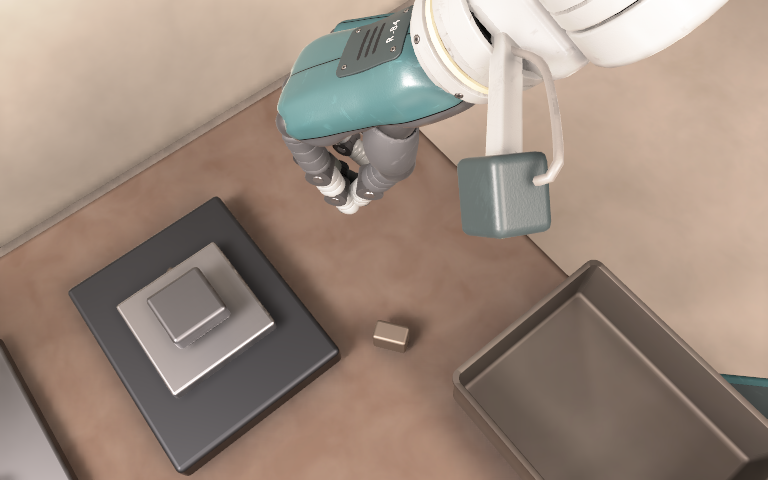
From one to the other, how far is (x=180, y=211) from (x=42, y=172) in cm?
87.1

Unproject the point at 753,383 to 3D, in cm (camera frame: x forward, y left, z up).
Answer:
(100.5, -58.1, -22.6)

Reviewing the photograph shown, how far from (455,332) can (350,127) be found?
12.07 inches

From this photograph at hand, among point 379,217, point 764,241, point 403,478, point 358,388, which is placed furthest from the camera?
point 764,241

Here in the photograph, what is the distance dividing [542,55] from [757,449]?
0.41m

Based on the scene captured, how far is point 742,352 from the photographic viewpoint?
1271 millimetres

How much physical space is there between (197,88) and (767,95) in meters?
1.36

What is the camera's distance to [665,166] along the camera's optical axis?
4.817 ft

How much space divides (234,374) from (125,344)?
0.10 metres

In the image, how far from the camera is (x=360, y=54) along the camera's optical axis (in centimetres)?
30.4

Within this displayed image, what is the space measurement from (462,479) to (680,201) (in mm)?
1123

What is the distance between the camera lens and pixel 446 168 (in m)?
0.65

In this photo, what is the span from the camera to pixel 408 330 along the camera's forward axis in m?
0.55

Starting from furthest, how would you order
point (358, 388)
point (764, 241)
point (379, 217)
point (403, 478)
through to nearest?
point (764, 241)
point (379, 217)
point (358, 388)
point (403, 478)

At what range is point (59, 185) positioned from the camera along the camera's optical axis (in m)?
1.39

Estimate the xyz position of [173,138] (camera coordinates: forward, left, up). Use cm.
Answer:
(151.2, 49.8, 24.0)

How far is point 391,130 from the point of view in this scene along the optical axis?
0.31 m

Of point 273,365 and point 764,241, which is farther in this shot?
point 764,241

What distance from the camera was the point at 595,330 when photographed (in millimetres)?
568

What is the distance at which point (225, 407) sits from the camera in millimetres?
521

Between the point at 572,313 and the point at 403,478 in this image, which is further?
the point at 572,313

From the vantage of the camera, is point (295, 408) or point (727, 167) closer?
point (295, 408)

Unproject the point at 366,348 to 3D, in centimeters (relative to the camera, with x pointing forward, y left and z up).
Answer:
(56.9, 1.6, -9.7)
